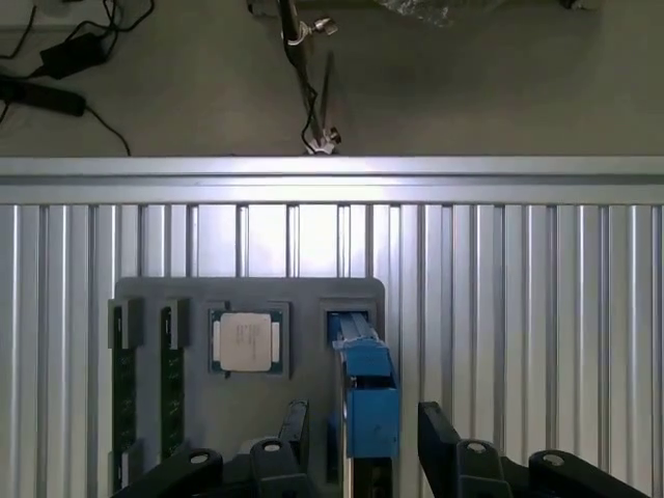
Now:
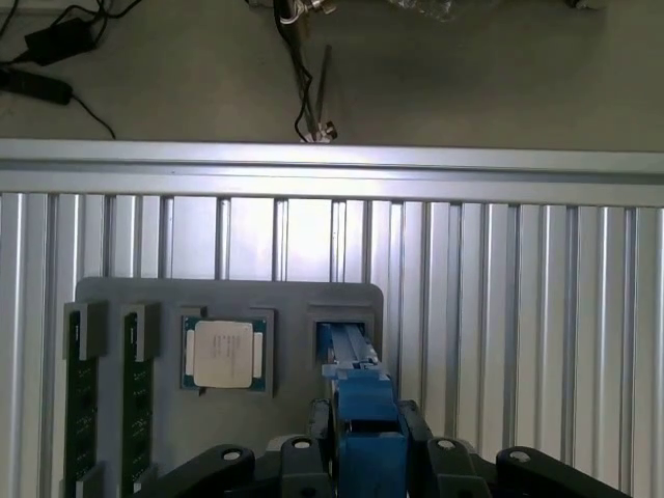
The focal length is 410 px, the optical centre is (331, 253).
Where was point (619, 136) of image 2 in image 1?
[617, 132]
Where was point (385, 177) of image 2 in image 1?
[384, 184]
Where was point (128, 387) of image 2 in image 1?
[164, 371]
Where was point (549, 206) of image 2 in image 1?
[531, 206]
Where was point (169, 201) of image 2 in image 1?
[194, 209]
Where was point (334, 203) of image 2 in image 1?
[340, 208]
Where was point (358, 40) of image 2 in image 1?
[359, 46]
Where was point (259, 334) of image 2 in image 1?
[277, 324]
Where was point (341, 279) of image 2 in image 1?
[347, 274]
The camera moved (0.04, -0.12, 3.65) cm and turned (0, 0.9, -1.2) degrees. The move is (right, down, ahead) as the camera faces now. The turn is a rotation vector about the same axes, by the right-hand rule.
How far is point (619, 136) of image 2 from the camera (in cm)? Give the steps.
In image 1: (617, 132)
Lens distortion: small
With the camera's turn undone = (617, 132) rotated by (0, -0.9, 1.2) degrees = (610, 139)
Disparity in x = 610 - 619 = -9 px, too small to triangulate
Estimated depth ~ 112.2 cm
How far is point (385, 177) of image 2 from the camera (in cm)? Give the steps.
In image 1: (384, 184)
Lens distortion: small
With the camera's turn undone = (384, 184) rotated by (0, -0.9, 1.2) degrees = (379, 185)
Disparity in y = 185 - 177 = 8 px, too small to triangulate
Estimated depth ~ 28.0 cm
